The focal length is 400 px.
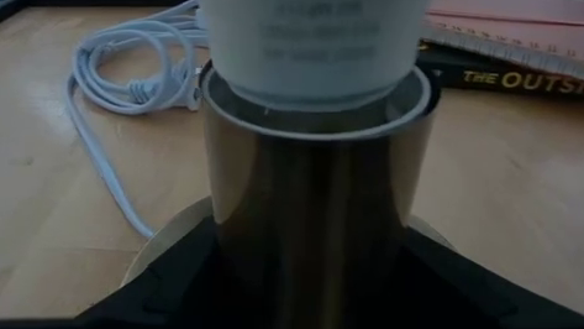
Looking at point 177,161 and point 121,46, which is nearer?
point 177,161

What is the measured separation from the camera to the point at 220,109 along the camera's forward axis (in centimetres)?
6.1

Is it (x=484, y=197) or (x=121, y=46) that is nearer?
(x=484, y=197)

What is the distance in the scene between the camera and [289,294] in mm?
77

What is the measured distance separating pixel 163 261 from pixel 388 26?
0.058 metres

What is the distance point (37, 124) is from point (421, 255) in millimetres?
204

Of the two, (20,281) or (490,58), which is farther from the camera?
(490,58)

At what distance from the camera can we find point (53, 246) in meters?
0.139

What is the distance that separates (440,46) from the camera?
0.816 ft

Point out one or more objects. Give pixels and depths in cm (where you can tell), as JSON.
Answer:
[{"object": "shiny silver socket", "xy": [317, 243], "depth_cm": 6.9}, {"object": "cord", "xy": [119, 69]}]

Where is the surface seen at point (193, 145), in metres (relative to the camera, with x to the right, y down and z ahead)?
(-0.049, -0.009, 0.195)

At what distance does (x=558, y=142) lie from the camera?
0.211m

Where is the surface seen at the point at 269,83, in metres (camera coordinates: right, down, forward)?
(-0.003, -0.012, 0.058)

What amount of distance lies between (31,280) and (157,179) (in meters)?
0.062

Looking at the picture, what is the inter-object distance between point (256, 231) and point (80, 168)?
0.138 m

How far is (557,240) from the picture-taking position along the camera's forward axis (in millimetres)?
160

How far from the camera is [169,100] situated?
0.691ft

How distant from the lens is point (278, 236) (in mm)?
69
